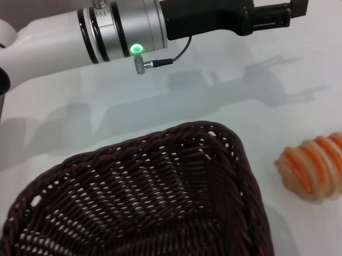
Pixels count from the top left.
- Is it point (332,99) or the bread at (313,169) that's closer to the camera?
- The bread at (313,169).
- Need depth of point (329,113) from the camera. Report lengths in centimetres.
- 43.3cm.
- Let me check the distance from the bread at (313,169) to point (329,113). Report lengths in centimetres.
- 13.4cm.
